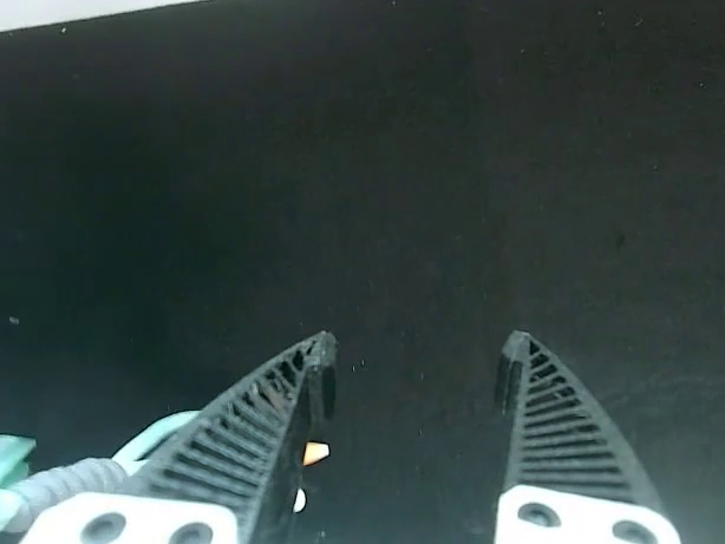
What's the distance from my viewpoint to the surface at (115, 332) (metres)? 0.351 metres or so.
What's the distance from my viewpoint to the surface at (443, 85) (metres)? 0.356 metres or so.
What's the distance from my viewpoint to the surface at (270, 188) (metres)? 0.357 metres or so.
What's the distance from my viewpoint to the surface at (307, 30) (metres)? 0.373 metres or so.
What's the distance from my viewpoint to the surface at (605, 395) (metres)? 0.306 metres or so.
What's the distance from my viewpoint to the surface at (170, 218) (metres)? 0.362 metres or so.
